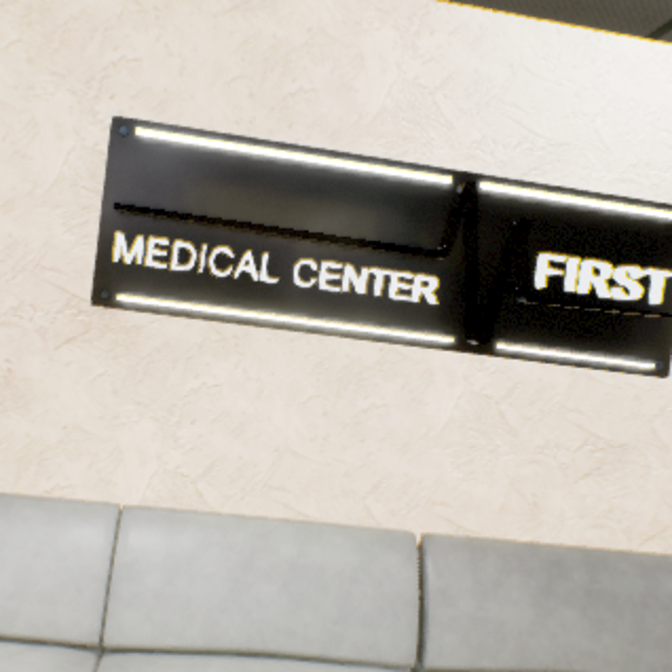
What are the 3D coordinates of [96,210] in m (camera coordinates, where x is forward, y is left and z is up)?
(2.64, 0.96, 0.50)

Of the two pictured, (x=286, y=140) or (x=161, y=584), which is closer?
(x=161, y=584)

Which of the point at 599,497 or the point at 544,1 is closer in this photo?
the point at 544,1

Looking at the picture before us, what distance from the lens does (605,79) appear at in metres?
3.06

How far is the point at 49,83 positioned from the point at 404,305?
5.46 feet

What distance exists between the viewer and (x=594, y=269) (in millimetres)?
3008

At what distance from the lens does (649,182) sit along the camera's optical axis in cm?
311

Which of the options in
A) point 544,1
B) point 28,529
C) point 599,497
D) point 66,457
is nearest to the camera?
point 28,529

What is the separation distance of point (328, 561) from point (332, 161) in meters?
1.59

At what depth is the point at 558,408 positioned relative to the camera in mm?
3041

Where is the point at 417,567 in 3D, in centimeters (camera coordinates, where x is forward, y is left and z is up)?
(270, -31, -93)

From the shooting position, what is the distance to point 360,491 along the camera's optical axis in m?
2.87

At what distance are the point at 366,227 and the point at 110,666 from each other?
192 cm

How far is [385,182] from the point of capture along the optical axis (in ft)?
9.25

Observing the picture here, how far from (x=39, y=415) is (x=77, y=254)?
0.66 meters

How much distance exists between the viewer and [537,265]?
9.67 feet

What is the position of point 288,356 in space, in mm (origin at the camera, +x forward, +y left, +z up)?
(2800, 209, -88)

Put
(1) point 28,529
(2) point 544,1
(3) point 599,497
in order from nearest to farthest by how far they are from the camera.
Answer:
1. (1) point 28,529
2. (2) point 544,1
3. (3) point 599,497

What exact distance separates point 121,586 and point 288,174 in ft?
5.63

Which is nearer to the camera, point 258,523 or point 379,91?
point 258,523

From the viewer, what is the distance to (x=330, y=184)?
2.78m

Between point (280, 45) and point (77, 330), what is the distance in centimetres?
142

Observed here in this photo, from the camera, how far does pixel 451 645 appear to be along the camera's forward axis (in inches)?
104
